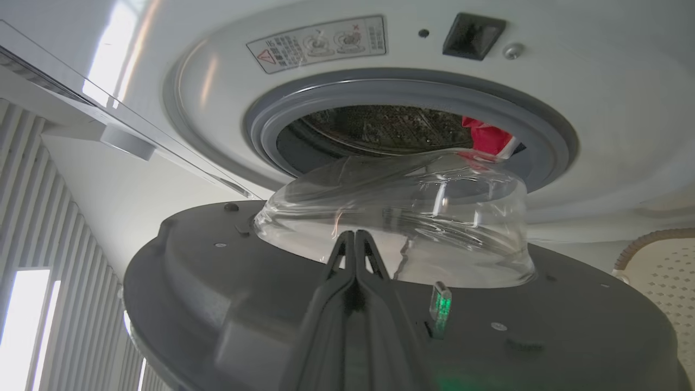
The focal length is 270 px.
the washing machine @ 597,108 z distance from camera: 0.15 meters
farther from lens, the spot at pixel 597,35 or the spot at pixel 223,73: the spot at pixel 223,73
distance the washing machine @ 597,108 to the spot at pixel 280,63: 0.19 meters
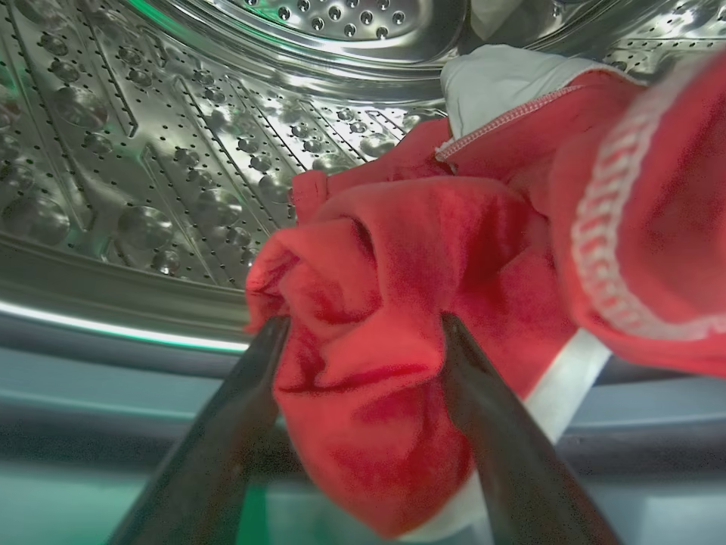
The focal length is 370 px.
the spot at pixel 38,478 z distance from camera: 0.09 meters
distance the spot at pixel 121,447 to the spot at pixel 38,458: 0.02 meters
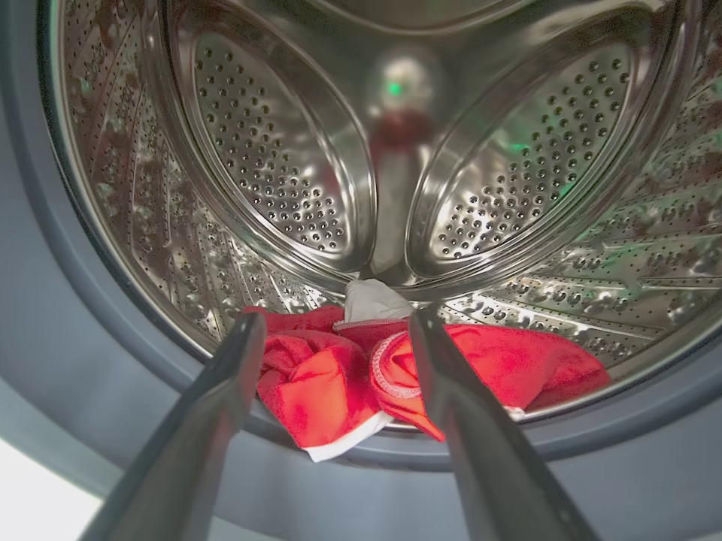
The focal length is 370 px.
the spot at pixel 556,427 z distance from camera: 0.20 meters
distance the spot at pixel 656,432 to the spot at pixel 284,472: 0.18 meters
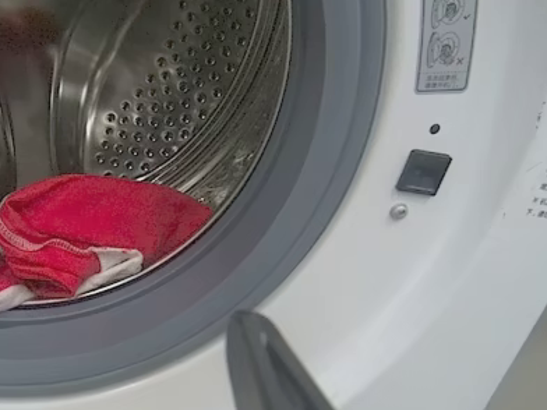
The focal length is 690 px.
the spot at pixel 373,214 z distance from camera: 0.37 meters
distance the spot at pixel 201,212 to the spot at pixel 184,331: 0.09 meters
